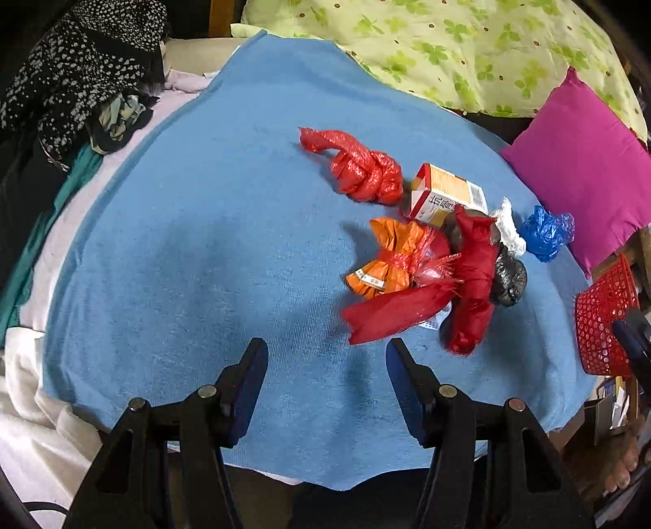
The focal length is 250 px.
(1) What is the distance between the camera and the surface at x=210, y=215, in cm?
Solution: 20.1 cm.
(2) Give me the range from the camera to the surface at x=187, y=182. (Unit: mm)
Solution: 215 mm.
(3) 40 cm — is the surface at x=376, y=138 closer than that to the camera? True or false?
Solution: True.
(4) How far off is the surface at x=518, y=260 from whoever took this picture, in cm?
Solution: 20.4 cm.
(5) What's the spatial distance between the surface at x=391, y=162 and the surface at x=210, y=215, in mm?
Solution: 182 mm.
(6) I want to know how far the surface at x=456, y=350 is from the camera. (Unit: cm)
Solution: 17.8 cm.
